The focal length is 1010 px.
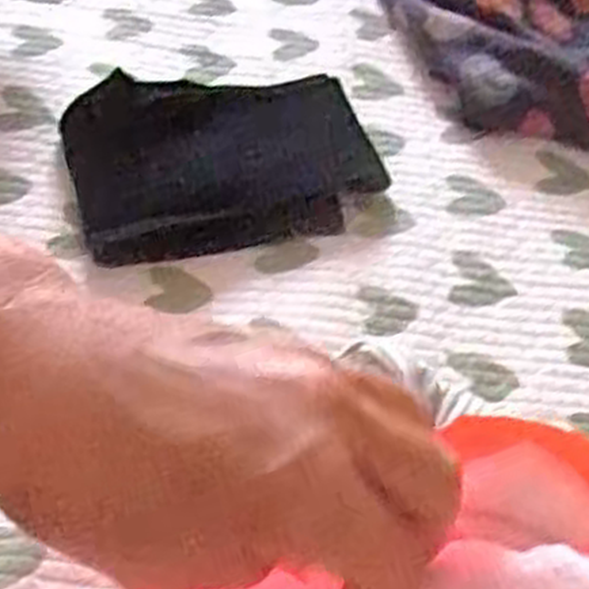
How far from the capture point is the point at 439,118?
0.880m

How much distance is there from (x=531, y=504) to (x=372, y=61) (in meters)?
0.660

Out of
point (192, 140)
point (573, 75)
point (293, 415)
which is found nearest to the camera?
point (293, 415)

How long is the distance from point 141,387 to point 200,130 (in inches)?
22.10

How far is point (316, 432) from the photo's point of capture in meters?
0.241

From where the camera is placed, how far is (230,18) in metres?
0.932

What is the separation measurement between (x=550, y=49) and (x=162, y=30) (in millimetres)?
340

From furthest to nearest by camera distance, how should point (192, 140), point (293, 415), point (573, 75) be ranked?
point (573, 75), point (192, 140), point (293, 415)

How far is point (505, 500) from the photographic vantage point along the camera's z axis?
31.9 cm

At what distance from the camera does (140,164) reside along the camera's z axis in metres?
0.770

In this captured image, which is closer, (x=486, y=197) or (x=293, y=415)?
(x=293, y=415)

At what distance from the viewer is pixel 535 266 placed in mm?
785

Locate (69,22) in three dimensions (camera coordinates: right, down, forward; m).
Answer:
(-0.201, -0.245, 0.882)

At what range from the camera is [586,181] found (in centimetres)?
85.4

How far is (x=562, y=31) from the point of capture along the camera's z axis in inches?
37.53

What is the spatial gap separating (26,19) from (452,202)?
1.334ft

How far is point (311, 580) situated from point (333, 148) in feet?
1.716

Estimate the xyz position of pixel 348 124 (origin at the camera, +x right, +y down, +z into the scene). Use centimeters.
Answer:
(4.3, -13.9, 82.4)

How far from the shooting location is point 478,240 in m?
0.797

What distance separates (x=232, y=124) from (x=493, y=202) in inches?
8.58

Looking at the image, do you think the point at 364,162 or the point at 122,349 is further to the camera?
the point at 364,162

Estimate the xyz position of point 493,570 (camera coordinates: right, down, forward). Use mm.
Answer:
(56, 78, 295)
